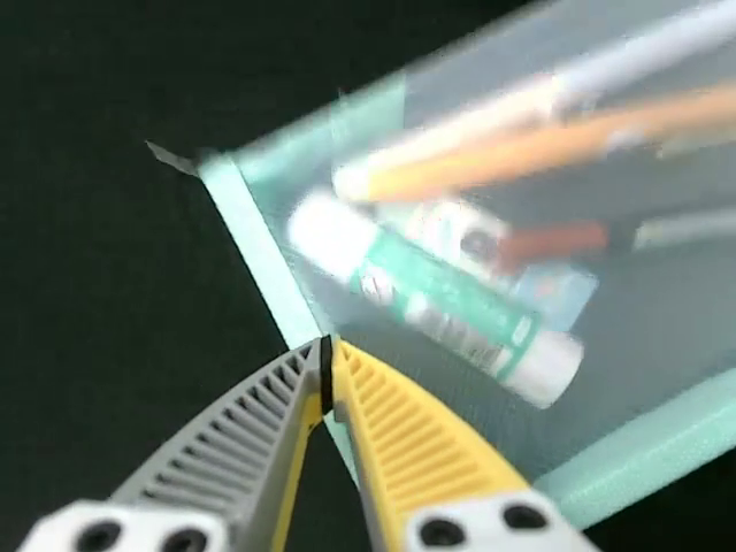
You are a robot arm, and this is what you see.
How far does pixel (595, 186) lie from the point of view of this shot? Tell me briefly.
In camera coordinates, pixel (595, 186) has a depth of 5.9 in.
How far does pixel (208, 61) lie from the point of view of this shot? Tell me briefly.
In camera coordinates, pixel (208, 61) has a depth of 6.6 in.
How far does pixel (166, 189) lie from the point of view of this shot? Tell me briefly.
In camera coordinates, pixel (166, 189) has a depth of 6.4 in.
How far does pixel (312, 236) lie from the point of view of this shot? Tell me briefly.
In camera coordinates, pixel (312, 236) has a depth of 6.1 in.
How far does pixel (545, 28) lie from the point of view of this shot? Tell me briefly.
In camera coordinates, pixel (545, 28) has a depth of 6.2 in.
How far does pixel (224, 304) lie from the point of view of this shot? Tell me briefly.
In camera coordinates, pixel (224, 304) has a depth of 6.1 in.
